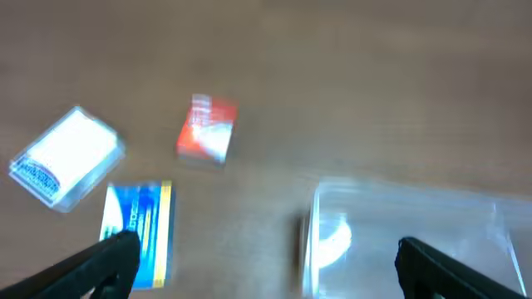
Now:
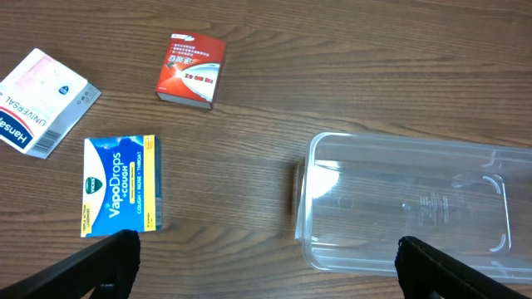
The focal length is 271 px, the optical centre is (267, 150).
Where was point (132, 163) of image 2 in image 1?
[149, 210]
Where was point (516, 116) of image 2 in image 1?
[511, 173]
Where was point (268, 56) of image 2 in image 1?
[276, 119]
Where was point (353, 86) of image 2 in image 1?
[353, 145]
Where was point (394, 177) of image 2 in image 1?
[399, 231]
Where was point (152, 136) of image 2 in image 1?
[169, 188]
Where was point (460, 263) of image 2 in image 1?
on the gripper
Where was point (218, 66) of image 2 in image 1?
[230, 127]
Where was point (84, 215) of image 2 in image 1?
hidden
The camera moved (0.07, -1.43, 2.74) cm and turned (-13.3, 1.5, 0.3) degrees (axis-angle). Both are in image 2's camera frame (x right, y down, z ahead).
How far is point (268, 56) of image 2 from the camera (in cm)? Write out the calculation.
In image 1: (276, 119)
Lens distortion: small
Corrected for the turn = (276, 119) rotated by (13.3, -1.5, -0.3) degrees = (269, 52)
Disparity in y = 52 - 56 = -4 px, too small to triangulate
Estimated depth ≈ 38.7 cm
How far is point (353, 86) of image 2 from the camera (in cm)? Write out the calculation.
In image 1: (353, 145)
Lens distortion: small
Corrected for the turn = (353, 145) rotated by (13.3, -1.5, -0.3) degrees = (348, 80)
Disparity in y = 80 - 86 = -6 px, too small to triangulate
Estimated depth ≈ 38.9 cm
